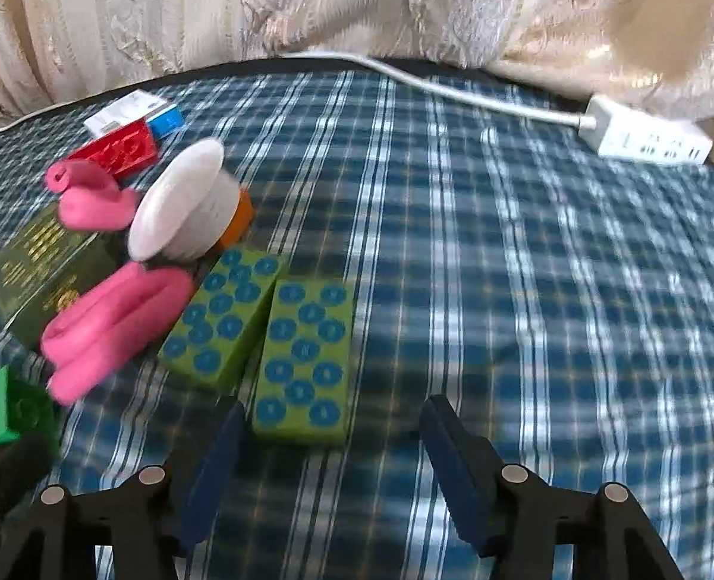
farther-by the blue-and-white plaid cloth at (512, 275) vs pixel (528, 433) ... 4 cm
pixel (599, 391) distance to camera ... 13 cm
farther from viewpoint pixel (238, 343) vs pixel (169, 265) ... Pixel (169, 265)
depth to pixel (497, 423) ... 12 cm
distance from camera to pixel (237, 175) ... 20 cm
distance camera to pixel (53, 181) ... 13 cm
